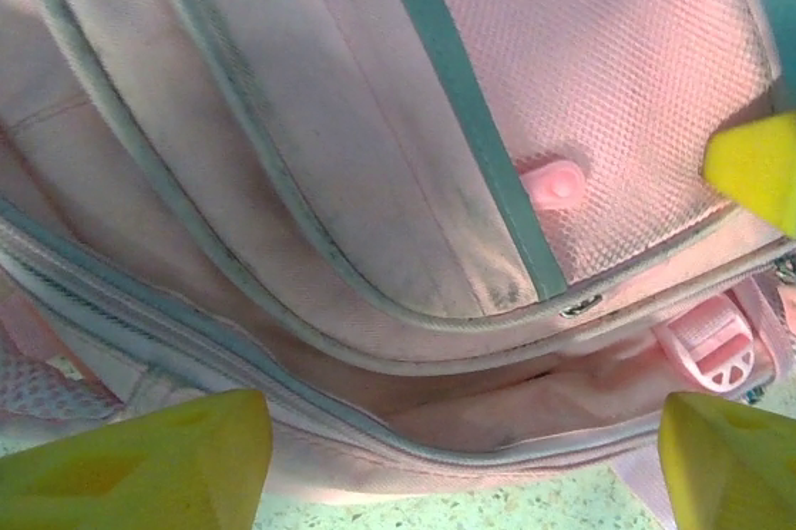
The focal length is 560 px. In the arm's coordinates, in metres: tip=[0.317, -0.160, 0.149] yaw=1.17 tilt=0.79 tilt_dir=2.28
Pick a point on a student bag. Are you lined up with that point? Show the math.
Student bag: at (597, 49)
Where the gripper would land if lowered straight down: (355, 387)
Offset right in the picture: about 0.053 m
Offset up in the picture: about 0.095 m
Picture right, in the arm's axes = (cos(yaw), sin(yaw)) = (cos(1.17), sin(1.17)) = (0.390, 0.921)
Picture up, in the arm's axes = (-sin(yaw), cos(yaw)) = (-0.921, 0.390)
Move = offset right * picture right + offset up * picture up = 0.053 * (0.390, 0.921) + 0.095 * (-0.921, 0.390) = (-0.067, 0.086) m
Goal = tip + move = (0.317, -0.160) + (-0.067, 0.086) = (0.250, -0.074) m
Distance to move = sqrt((-0.067)^2 + 0.086^2) = 0.109 m
Lined up (within 0.02 m)? 0.109 >= 0.02, so no
